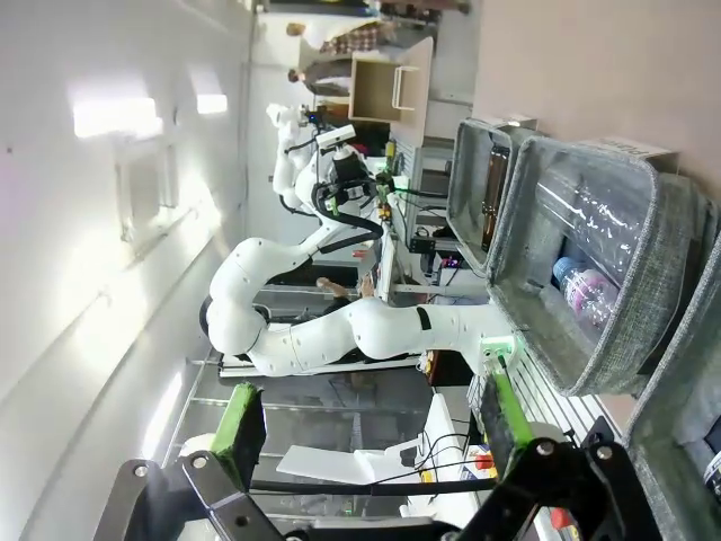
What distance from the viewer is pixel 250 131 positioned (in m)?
4.74

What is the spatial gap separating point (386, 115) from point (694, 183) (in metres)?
2.31

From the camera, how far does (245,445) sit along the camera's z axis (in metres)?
0.11

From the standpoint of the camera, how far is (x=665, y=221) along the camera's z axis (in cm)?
25.2

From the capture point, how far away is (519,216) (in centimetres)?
54.2

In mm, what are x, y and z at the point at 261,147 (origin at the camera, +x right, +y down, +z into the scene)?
(-1219, -1610, 4815)

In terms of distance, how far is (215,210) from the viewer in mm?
4032

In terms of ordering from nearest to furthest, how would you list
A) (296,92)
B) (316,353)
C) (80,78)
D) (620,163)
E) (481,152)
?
1. (620,163)
2. (481,152)
3. (316,353)
4. (80,78)
5. (296,92)

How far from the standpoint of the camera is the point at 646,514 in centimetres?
6.4

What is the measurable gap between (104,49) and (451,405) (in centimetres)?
263.2

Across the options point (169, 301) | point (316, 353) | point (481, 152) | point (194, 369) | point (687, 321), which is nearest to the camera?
point (687, 321)

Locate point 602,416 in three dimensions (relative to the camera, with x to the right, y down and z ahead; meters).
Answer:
(0.407, 0.235, 0.580)

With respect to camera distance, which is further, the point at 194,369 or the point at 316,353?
the point at 194,369

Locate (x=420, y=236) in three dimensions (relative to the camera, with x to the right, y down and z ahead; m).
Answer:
(0.367, -0.249, 2.467)

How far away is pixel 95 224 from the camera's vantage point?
208.0 cm

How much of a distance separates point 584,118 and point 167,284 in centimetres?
323.3

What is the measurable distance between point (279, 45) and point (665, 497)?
527.4 centimetres

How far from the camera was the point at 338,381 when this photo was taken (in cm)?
392.3

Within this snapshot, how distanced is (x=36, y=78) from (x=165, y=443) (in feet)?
9.08

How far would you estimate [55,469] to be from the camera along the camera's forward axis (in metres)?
1.61

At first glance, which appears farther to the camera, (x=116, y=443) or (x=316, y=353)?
(x=116, y=443)

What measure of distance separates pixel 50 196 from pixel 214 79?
2533 millimetres

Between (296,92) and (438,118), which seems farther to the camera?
(296,92)
